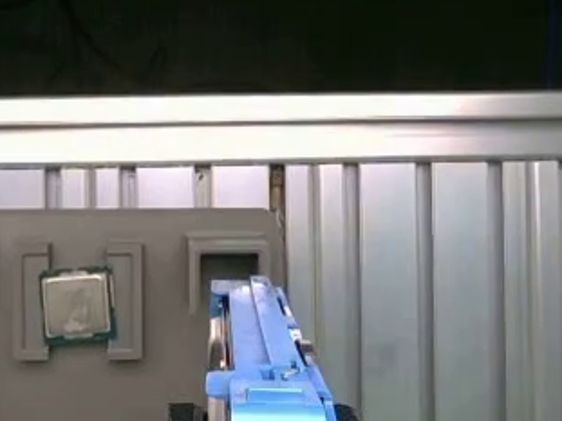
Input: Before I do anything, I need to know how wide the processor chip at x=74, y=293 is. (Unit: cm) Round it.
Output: About 4 centimeters across.
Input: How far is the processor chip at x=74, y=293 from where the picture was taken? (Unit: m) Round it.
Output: Roughly 0.36 meters.
